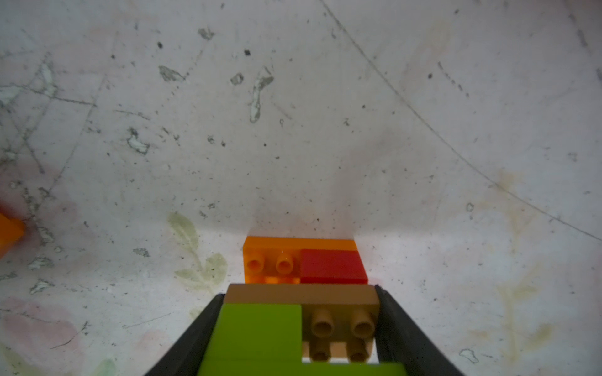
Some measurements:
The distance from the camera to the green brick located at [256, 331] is 0.07 meters.
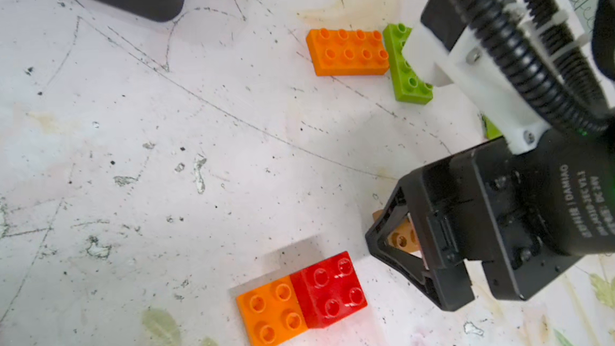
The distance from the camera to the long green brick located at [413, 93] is 0.29 meters.
